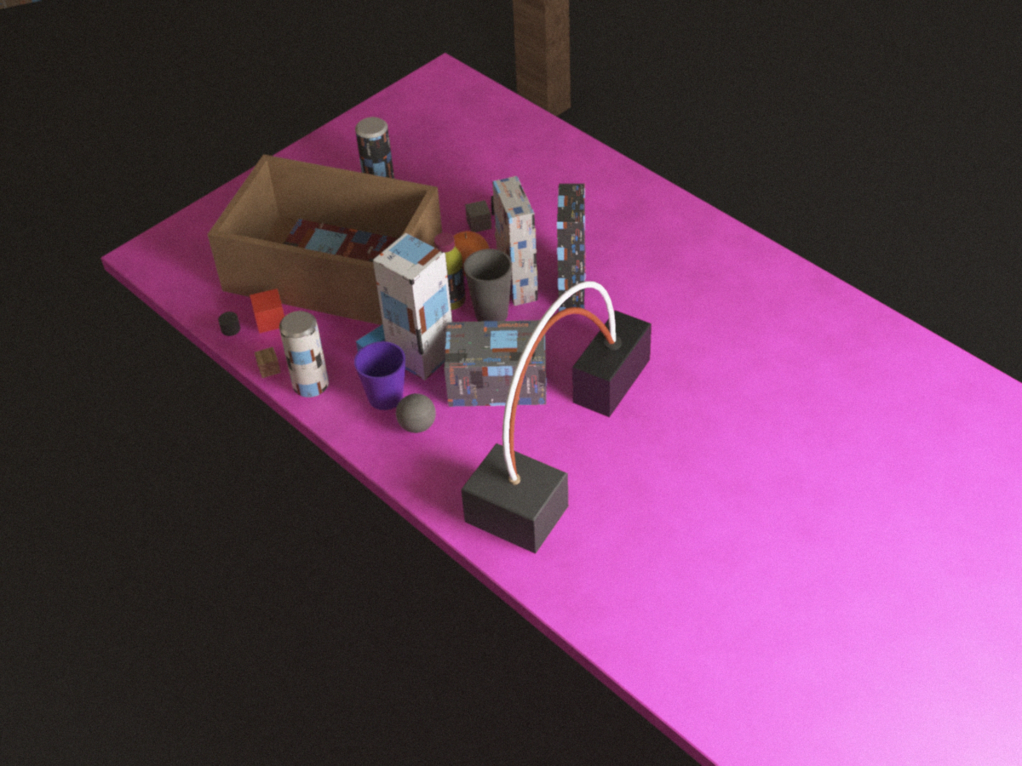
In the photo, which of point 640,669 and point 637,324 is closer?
point 640,669

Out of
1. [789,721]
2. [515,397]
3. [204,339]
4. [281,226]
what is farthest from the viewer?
[281,226]

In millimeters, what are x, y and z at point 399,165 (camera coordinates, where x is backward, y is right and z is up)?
(-2471, -193, 374)

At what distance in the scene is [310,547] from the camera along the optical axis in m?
2.941

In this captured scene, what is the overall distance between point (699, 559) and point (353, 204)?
0.838m

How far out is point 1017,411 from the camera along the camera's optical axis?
80.30 inches

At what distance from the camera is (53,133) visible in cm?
392.1

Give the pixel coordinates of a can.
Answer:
(304, 353)

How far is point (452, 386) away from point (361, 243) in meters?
0.371

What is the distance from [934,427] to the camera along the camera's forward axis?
6.647ft

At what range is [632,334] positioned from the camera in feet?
6.764

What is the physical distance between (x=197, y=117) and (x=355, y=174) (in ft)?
5.980

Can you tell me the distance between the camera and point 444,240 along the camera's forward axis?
2.150 metres

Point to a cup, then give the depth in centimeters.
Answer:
(489, 283), 212.0 centimeters

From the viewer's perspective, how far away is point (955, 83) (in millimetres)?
3896

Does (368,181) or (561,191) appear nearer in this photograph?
(561,191)

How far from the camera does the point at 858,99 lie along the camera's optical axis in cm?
386.9

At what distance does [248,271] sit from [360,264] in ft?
0.676

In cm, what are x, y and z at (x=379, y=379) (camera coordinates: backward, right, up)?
(-202.7, -18.6, 0.5)
